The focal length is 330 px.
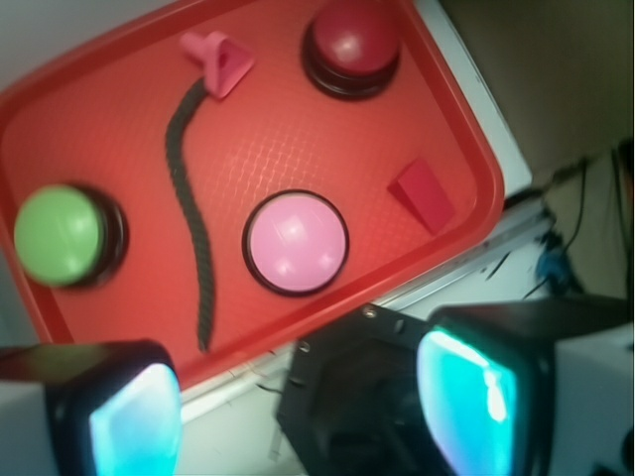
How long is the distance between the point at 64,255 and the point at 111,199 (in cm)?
5.8

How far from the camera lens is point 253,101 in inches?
11.01

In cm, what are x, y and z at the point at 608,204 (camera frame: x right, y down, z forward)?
(30.7, -3.8, 29.9)

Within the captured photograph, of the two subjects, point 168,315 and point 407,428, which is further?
point 168,315

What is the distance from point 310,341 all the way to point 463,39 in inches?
12.56

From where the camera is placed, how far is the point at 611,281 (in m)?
0.301

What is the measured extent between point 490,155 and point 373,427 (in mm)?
238

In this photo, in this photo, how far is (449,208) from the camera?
0.928 feet

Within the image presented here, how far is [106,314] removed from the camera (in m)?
0.270

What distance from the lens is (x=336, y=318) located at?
0.894ft

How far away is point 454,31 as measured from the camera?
0.992 ft

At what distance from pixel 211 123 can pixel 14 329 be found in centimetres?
25.3

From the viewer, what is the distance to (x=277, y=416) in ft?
0.872

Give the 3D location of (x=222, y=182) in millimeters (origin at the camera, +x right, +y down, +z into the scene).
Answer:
(-67, -51, 277)

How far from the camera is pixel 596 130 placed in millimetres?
232

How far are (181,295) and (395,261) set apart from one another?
0.185 meters

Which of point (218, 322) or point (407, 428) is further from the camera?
point (218, 322)

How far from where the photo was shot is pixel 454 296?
29.7 centimetres

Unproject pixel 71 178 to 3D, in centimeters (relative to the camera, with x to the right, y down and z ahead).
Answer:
(-19.8, -5.5, 27.0)

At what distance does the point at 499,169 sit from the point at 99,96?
35.4 cm
